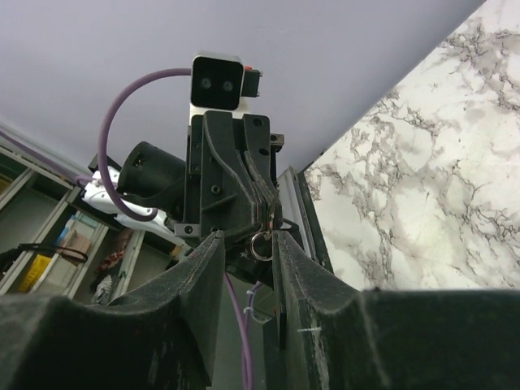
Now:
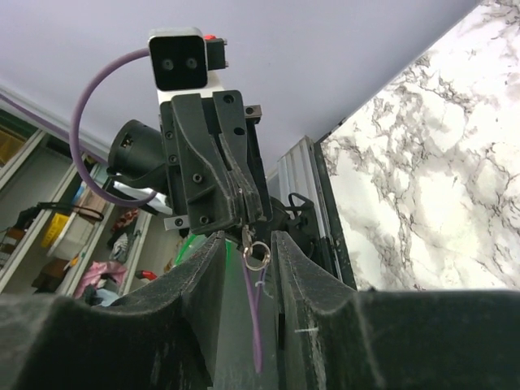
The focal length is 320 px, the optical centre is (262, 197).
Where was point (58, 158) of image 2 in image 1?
[43, 199]
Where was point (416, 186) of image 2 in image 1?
[393, 203]
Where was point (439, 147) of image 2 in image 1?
[412, 167]
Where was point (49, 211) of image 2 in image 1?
[31, 253]
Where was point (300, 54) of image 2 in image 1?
[282, 90]
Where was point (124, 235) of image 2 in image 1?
[108, 277]
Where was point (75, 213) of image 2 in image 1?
[57, 254]
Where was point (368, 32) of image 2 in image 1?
[343, 71]
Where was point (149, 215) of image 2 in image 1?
[135, 256]
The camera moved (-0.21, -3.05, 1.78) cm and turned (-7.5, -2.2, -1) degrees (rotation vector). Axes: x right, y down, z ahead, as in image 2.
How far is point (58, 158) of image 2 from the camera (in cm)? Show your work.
Same point in image 1: (43, 199)
Lens distortion: small
With the camera's turn undone = (43, 199) rotated by (7.5, 2.2, 1) degrees = (59, 154)
Parallax in y = 154 - 158 = -4 px, too small to triangulate
Estimated depth ≈ 248.6 cm
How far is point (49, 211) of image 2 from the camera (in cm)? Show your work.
Same point in image 1: (31, 253)
Lens distortion: small
With the camera's turn undone = (31, 253) rotated by (7.5, 2.2, 1) degrees = (51, 206)
Parallax in y = 206 - 211 = -5 px, too small to triangulate
Estimated depth ≈ 201.6 cm
